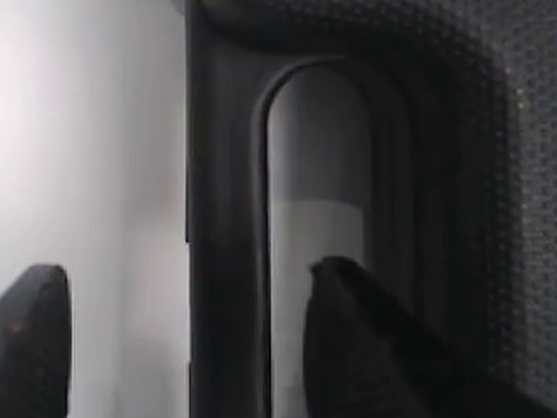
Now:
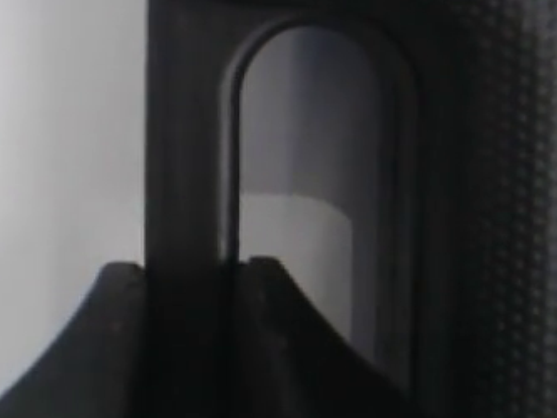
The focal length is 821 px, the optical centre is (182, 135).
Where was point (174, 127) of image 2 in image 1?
moved
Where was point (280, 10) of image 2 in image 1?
moved
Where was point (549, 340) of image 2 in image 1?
moved
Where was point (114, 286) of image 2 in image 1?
on the gripper
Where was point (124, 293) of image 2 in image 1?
on the gripper
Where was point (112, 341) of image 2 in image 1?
on the gripper
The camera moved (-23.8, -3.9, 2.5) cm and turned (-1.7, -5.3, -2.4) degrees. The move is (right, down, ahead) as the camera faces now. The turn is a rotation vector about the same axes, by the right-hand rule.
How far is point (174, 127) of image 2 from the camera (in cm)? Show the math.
Same point in image 1: it moved, so can't triangulate
Depth ≈ 11.6 cm
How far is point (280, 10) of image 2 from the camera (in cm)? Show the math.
Same point in image 1: it moved, so can't triangulate
Depth ≈ 11.4 cm
